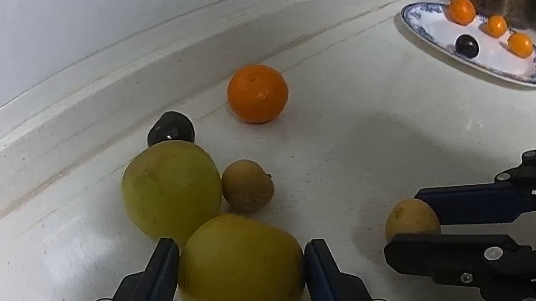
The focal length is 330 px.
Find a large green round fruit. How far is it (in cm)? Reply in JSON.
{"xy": [172, 182], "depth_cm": 13.2}
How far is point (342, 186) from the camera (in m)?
0.175
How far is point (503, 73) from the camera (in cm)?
23.0
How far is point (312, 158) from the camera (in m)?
0.192
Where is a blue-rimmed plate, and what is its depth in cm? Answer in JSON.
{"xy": [425, 20], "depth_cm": 33.0}
